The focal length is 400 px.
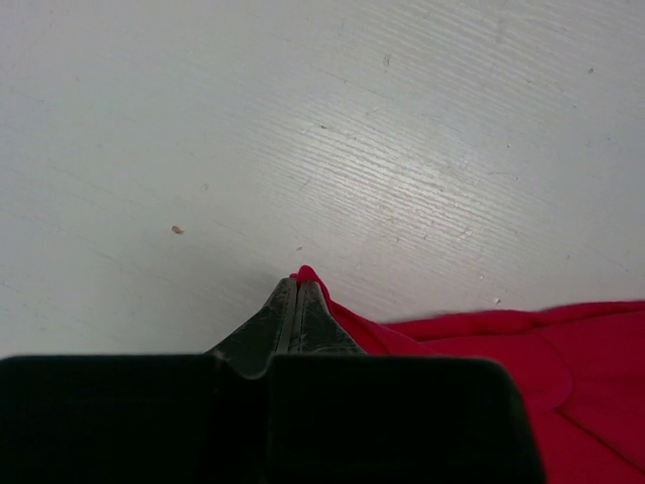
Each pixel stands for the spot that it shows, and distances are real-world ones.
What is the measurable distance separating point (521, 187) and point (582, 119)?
0.165 ft

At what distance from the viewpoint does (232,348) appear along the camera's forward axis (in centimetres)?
8.3

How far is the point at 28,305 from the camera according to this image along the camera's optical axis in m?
0.231

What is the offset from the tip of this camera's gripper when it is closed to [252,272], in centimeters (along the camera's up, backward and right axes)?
(0.1, -7.6, -3.0)

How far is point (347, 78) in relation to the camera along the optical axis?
0.223m

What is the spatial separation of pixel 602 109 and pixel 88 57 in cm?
29.4

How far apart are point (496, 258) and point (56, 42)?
0.283 m

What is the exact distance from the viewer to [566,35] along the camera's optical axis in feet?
0.715

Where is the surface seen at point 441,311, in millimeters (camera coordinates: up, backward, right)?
(-37, -222, 71)

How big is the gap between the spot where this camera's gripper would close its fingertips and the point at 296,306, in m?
0.036

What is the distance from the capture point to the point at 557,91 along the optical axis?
0.716 feet

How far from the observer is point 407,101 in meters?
0.222

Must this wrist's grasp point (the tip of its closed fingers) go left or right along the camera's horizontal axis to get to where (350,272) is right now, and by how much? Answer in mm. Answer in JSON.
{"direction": "right", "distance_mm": 25}

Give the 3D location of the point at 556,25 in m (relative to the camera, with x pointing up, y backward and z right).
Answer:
(0.123, -0.218, 0.135)

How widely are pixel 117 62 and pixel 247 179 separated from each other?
0.339 feet

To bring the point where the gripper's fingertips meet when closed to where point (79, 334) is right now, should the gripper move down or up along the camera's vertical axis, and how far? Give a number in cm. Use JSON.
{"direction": "down", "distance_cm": 3.5}

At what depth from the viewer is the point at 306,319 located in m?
0.103

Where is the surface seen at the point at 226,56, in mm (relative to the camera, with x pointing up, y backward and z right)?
(108, -225, -51)

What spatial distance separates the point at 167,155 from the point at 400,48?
0.478ft

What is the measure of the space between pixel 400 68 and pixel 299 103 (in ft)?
0.197

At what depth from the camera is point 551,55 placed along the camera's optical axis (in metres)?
0.218

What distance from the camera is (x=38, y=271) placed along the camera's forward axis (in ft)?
0.757
